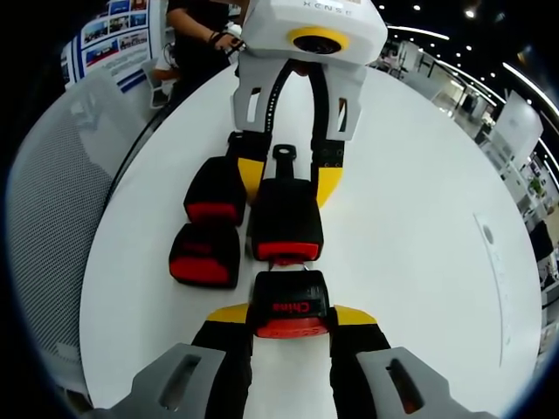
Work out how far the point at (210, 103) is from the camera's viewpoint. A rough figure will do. 0.32 meters.
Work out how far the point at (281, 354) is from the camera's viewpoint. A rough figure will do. 0.11 meters.
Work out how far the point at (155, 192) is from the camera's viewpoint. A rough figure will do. 0.18 meters.
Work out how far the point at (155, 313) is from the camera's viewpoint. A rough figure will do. 0.11 meters.
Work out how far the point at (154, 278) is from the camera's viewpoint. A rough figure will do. 0.13 meters.
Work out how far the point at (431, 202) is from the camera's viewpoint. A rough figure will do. 0.21 meters.
